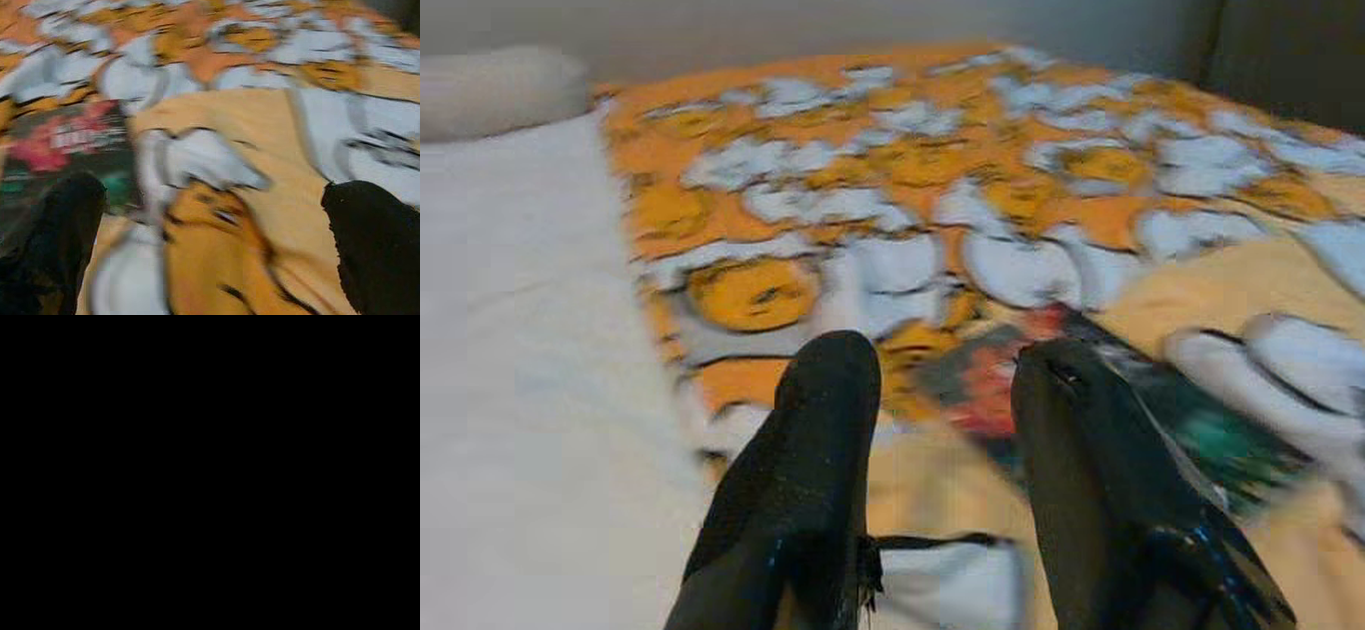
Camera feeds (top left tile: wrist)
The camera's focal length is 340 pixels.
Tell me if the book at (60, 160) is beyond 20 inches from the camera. nope
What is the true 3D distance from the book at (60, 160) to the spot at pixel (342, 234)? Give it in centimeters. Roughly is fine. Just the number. 32
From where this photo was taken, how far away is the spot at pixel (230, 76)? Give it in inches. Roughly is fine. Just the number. 21
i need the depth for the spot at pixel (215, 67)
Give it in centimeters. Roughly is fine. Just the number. 55
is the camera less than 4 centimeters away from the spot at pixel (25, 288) nope
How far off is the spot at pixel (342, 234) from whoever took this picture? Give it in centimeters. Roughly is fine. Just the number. 10
